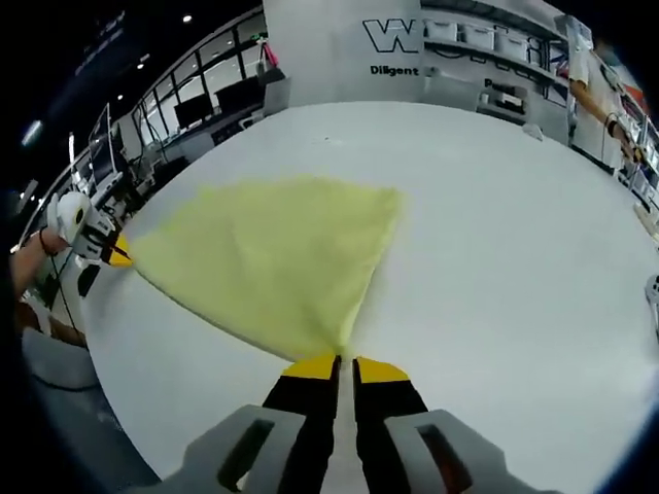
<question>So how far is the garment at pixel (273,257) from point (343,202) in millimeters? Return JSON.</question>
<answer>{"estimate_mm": 101}</answer>
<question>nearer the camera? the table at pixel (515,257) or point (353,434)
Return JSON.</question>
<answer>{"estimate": "point (353,434)"}</answer>
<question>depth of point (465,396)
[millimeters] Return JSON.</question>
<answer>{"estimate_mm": 102}</answer>
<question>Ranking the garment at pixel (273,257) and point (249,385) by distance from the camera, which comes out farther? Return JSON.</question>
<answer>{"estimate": "garment at pixel (273,257)"}</answer>
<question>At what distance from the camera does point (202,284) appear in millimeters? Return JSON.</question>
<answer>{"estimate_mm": 188}</answer>
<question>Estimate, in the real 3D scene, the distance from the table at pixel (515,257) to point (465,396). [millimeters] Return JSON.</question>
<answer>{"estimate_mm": 143}</answer>
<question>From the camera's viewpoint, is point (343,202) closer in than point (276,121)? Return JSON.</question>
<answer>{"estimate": true}</answer>
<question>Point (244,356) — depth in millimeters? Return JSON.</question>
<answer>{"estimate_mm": 139}</answer>
